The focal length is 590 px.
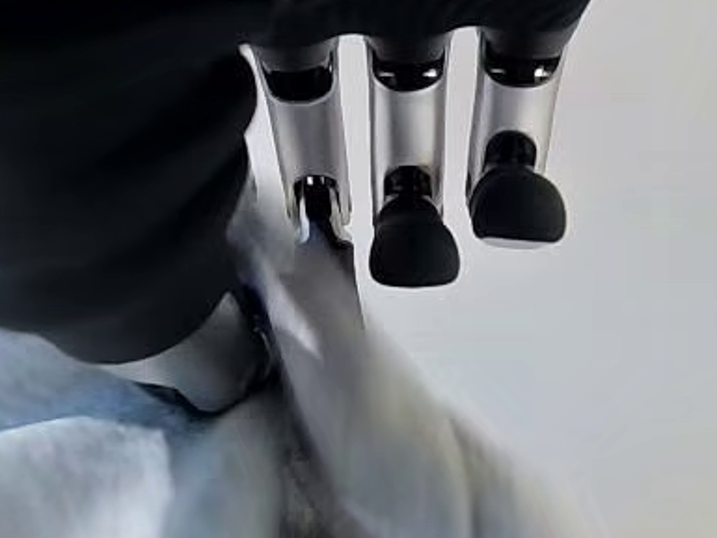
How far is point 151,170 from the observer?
67 millimetres

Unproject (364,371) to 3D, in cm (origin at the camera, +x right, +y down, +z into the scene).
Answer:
(0.1, 2.2, 12.7)

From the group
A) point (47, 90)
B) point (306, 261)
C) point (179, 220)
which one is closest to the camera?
point (47, 90)

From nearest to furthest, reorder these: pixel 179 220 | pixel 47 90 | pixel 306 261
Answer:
pixel 47 90
pixel 179 220
pixel 306 261

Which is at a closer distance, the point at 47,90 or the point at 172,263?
the point at 47,90

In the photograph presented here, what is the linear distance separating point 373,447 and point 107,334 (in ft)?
0.20

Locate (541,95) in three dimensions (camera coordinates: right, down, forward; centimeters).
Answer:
(4.5, -4.3, 14.2)

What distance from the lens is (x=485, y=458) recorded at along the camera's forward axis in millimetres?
148

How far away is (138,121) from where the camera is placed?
6.1 centimetres

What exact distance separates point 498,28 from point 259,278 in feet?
0.21

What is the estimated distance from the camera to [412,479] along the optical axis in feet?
0.41

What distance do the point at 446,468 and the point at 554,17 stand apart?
9.2 cm

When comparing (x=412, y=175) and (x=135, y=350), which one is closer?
(x=135, y=350)

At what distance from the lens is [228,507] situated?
5.19 inches

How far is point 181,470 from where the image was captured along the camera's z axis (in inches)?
5.53

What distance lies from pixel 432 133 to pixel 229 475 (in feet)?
0.31

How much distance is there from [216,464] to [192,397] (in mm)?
20

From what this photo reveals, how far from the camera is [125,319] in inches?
3.42

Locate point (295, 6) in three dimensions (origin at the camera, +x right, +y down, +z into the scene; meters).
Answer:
(-0.007, -0.031, 0.069)

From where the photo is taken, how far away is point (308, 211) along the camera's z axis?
134 mm

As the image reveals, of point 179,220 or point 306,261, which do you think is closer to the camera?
point 179,220

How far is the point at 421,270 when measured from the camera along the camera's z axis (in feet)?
0.46

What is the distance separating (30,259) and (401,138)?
0.10m
